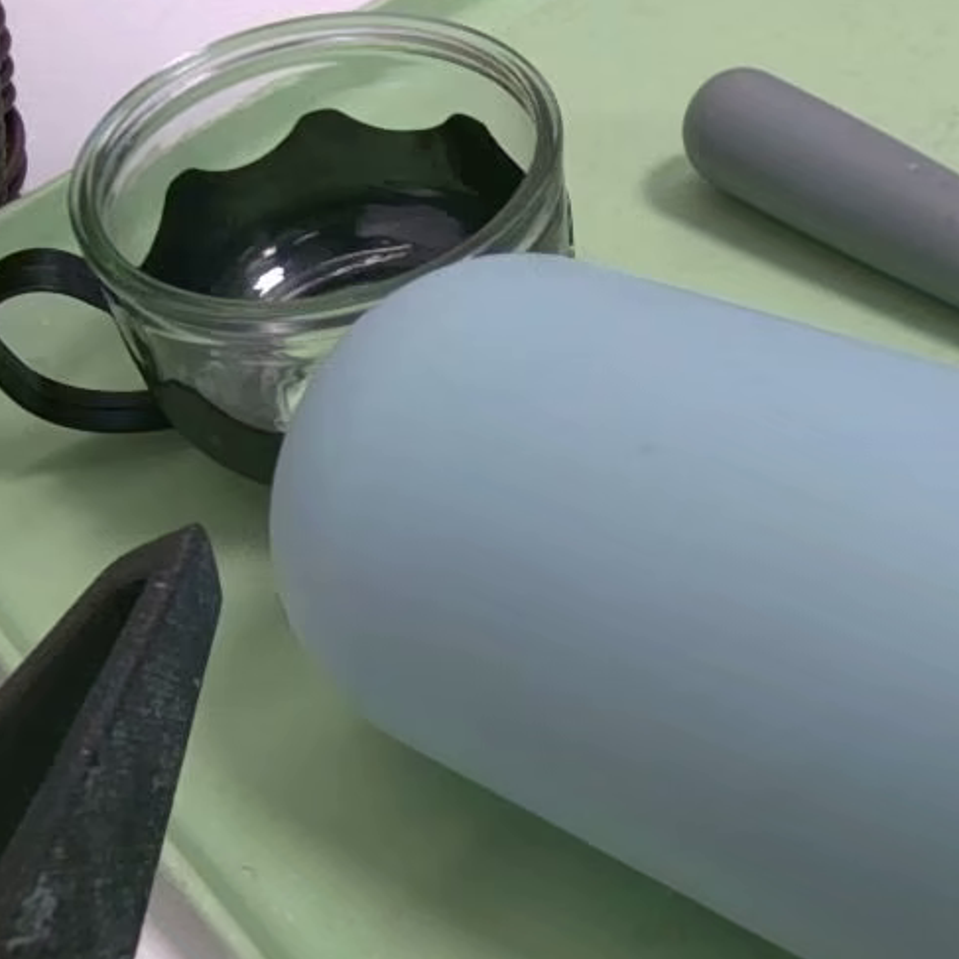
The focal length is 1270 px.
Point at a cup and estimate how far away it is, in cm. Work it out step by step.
Pixel: (329, 158)
Edges: (33, 413), (510, 49)
Apparent size = sqrt((510 - 33)^2 + (413 - 49)^2) = 600 px
Physical size: about 10.2 cm
Distance = focal length * physical size / apparent size = 1270 * 10.2 / 600 = 21.6 cm
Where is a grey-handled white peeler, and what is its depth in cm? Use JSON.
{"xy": [786, 148], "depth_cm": 23.4}
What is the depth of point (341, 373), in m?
0.147
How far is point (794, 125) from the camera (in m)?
0.235
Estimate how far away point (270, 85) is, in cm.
21.4
